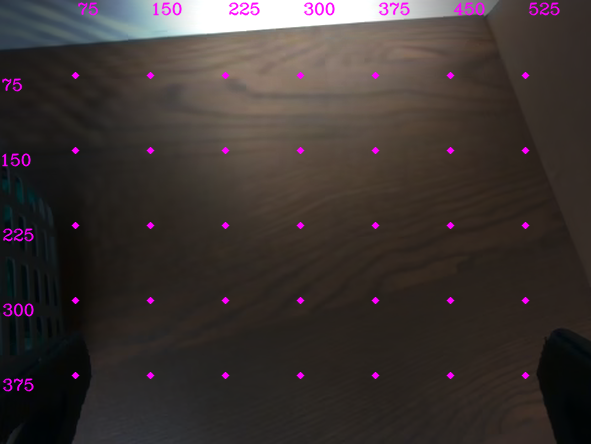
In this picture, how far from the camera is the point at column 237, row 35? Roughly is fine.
Around 502 mm.
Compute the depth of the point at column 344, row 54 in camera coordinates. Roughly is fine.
Around 517 mm.
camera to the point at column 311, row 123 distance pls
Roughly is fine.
Around 486 mm.
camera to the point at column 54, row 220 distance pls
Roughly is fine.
Around 419 mm.
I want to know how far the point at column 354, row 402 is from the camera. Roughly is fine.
Around 413 mm.
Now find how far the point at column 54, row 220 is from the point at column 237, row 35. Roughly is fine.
Around 300 mm.
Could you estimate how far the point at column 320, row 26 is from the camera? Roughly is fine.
Around 523 mm.
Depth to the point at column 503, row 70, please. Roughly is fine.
Around 551 mm.
